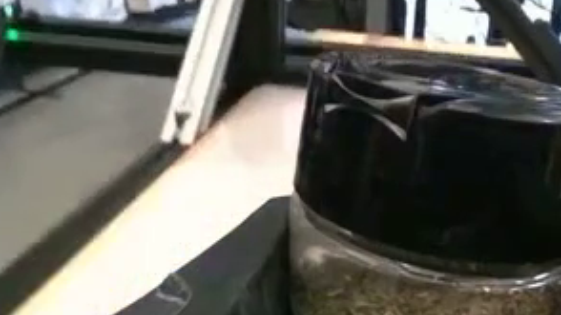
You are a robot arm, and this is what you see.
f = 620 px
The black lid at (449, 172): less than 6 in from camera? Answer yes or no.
Yes
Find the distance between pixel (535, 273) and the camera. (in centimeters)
7.9
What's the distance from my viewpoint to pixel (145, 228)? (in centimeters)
30.7
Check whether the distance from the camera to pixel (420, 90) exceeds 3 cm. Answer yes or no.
Yes
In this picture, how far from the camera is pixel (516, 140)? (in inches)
2.9
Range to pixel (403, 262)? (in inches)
3.1
